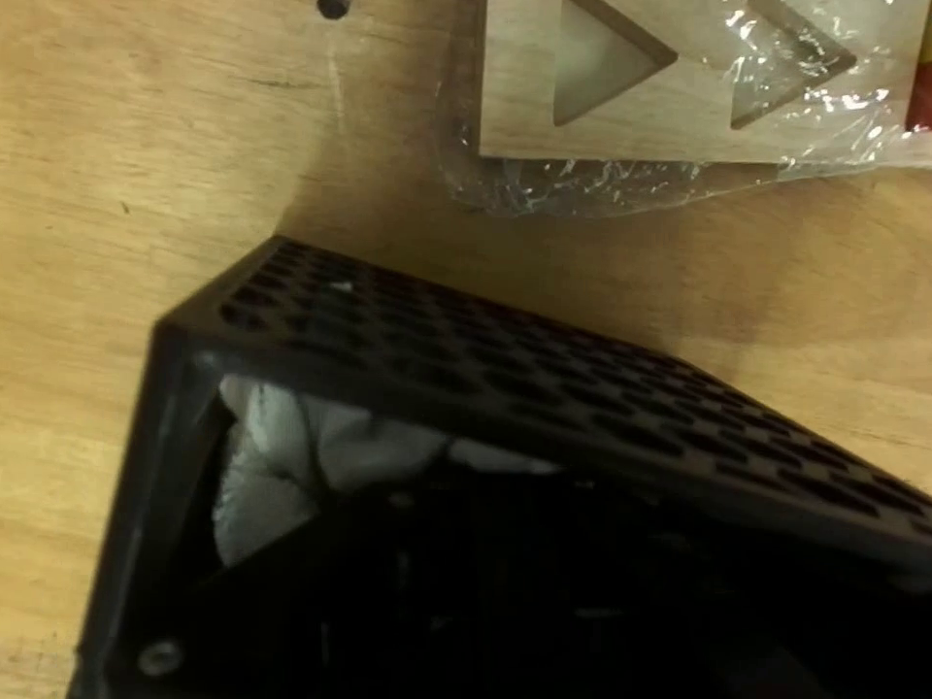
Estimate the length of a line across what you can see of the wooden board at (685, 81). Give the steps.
Physical size ≈ 11.4 cm
Endpoints: (482, 81), (912, 81)
Size in pixels = 912 − 482 = 430 px
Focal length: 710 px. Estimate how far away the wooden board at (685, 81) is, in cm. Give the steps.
Depth = focal length × physical size ÷ size in pixels = 710 × 11.4 ÷ 430 = 18.8 cm
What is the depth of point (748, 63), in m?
0.188
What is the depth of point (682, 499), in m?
0.101
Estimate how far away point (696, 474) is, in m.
0.103
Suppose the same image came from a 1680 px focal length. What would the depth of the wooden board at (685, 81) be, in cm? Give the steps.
Depth = focal length × physical size ÷ size in pixels = 1680 × 11.4 ÷ 430 = 44.5 cm
